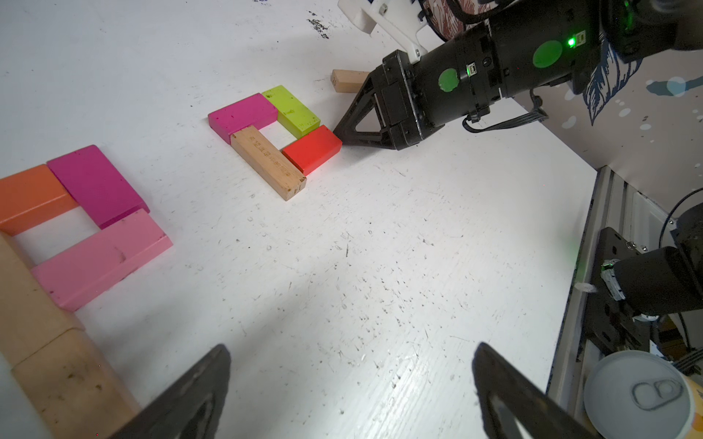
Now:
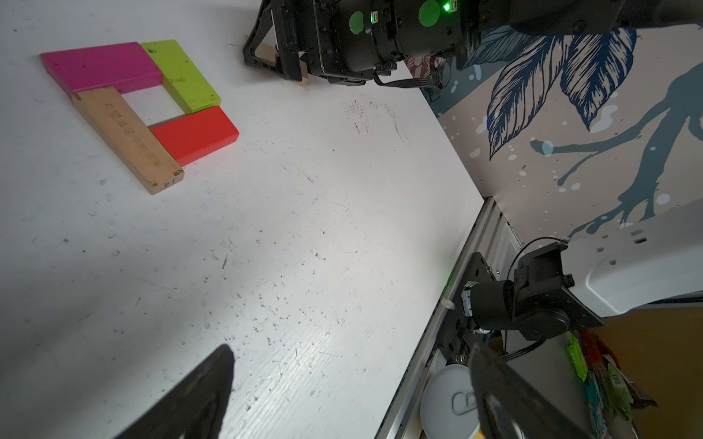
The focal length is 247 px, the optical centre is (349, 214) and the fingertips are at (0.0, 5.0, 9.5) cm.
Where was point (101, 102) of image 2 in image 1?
[248, 137]
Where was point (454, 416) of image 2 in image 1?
[642, 412]
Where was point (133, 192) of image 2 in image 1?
[273, 201]
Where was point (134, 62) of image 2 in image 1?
[260, 106]
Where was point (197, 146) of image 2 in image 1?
[313, 158]
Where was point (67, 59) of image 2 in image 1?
[222, 114]
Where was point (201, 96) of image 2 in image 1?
[306, 120]
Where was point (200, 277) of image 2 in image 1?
[330, 264]
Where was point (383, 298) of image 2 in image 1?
[503, 281]
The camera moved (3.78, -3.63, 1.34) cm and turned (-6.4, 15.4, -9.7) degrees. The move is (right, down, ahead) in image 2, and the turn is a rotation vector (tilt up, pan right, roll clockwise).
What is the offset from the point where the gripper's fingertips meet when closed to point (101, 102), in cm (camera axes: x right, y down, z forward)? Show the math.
Match in image 1: (248, 137)
Lens distortion: small
Without the rotation = (248, 137) rotated by (6.4, -15.4, 9.7) degrees = (172, 63)
Disparity in x = 172 − 101 = 71 px
Pixels from centre = 172 − 349 = -177 px
Depth = (focal length × move right − pixels from centre × move ahead) ÷ disparity = (247 × 3.78 − (-177) × 1.34) ÷ 71 = (933.66 − (-237.18)) ÷ 71 = 1170.84 ÷ 71 = 16.5 cm
Right of the camera ≈ -16.6 cm
Down from the camera ≈ -7.0 cm
From the fingertips = (right, down, depth) − fingertips = (-16.6, -7.0, 16.5) − (0.0, 5.0, 9.5) = (-16.6, -12.0, 7.0) cm
Between the fingers? no
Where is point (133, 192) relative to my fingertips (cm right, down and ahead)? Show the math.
Match in image 1: (273, 201)
Lens distortion: small
Without the rotation = (273, 201) rotated by (6.4, -15.4, 9.7) degrees = (196, 149)
Disparity in x = 196 − 133 = 63 px
Pixels from centre = 196 − 349 = -153 px
Depth = (focal length × move right − pixels from centre × move ahead) ÷ disparity = (247 × 3.78 − (-153) × 1.34) ÷ 63 = (933.66 − (-205.02)) ÷ 63 = 1138.68 ÷ 63 = 18.1 cm
Right of the camera = (x − centre x) × depth ÷ focal length = (133 − 349) × 18.1 ÷ 247 = -15.8 cm
Down from the camera = (y − centre y) × depth ÷ focal length = (192 − 214) × 18.1 ÷ 247 = -1.6 cm
From the fingertips = (right, down, depth) − fingertips = (-15.8, -1.6, 18.1) − (0.0, 5.0, 9.5) = (-15.8, -6.6, 8.6) cm
Between the fingers? no
